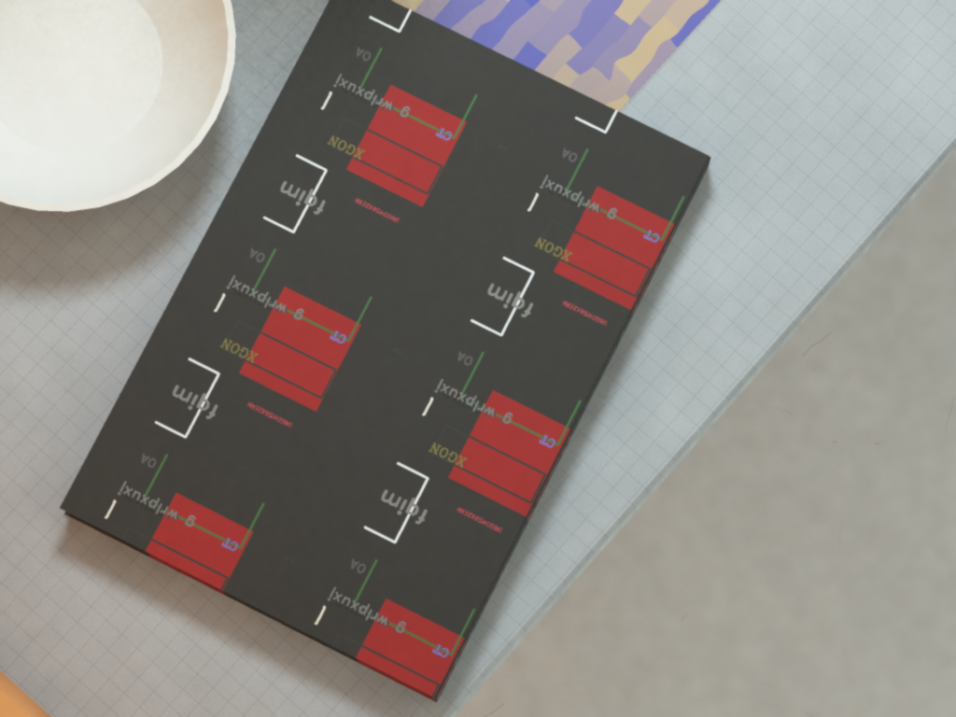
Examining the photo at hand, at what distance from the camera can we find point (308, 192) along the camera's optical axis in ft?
4.79

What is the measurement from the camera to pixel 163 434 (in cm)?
144.3

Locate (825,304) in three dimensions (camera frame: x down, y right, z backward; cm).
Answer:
(-3.6, 23.3, -239.7)

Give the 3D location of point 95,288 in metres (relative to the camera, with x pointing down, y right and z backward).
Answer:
(-0.029, -0.157, -1.473)

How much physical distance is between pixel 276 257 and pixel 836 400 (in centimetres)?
98.4

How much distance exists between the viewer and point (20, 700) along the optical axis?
4.090ft

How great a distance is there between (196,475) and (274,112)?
0.504ft

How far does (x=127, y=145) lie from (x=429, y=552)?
0.695 feet

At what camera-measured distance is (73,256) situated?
147.5 cm

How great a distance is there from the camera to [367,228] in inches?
57.44

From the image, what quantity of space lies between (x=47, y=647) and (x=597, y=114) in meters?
0.31

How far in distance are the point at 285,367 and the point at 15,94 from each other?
0.16 meters

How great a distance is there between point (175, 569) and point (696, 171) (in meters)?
0.27

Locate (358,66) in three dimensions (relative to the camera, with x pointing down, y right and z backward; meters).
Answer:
(-0.120, -0.049, -1.471)

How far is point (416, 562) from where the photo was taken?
1434 millimetres

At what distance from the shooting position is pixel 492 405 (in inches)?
56.91

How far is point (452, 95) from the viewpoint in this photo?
1.47m

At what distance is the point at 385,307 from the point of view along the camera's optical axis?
1453 mm
